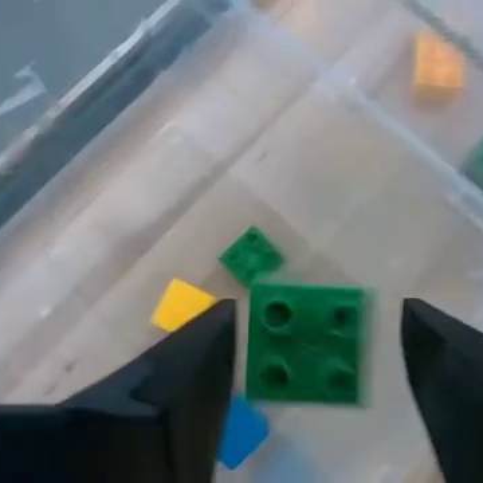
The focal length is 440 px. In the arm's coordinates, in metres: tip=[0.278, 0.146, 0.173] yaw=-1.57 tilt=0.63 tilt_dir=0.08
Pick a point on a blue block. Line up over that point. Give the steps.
Blue block: pixel (242, 432)
Spot straight below the gripper: (323, 321)
Gap right in the picture ≈ -0.046 m
Gap up in the picture ≈ -0.048 m
Picture right, in the arm's axes = (cos(yaw), sin(yaw)) = (cos(-1.57), sin(-1.57)) = (0.001, -1.000)
Picture up, in the arm's axes = (-sin(yaw), cos(yaw)) = (1.000, 0.001)
Move = gap right * picture right + gap up * picture up = -0.046 * (0.001, -1.000) + (-0.048) * (1.000, 0.001) = (-0.048, 0.046) m
Goal = tip + move = (0.278, 0.146) + (-0.048, 0.046) = (0.230, 0.192) m
Distance to move = sqrt((-0.048)^2 + 0.046^2) = 0.066 m
Already lined up (within 0.02 m)? 0.066 >= 0.02, so no
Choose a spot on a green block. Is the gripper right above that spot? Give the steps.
Green block: pixel (305, 342)
Spot straight below the gripper: (323, 321)
Gap right in the picture ≈ -0.005 m
Gap up in the picture ≈ -0.005 m
Picture right, in the arm's axes = (cos(yaw), sin(yaw)) = (cos(-1.57), sin(-1.57)) = (0.001, -1.000)
Picture up, in the arm's axes = (-sin(yaw), cos(yaw)) = (1.000, 0.001)
Move = gap right * picture right + gap up * picture up = -0.005 * (0.001, -1.000) + (-0.005) * (1.000, 0.001) = (-0.005, 0.005) m
Goal = tip + move = (0.278, 0.146) + (-0.005, 0.005) = (0.273, 0.151) m
Distance to move = sqrt((-0.005)^2 + 0.005^2) = 0.007 m
Lined up (within 0.02 m)? 0.007 < 0.02, so yes
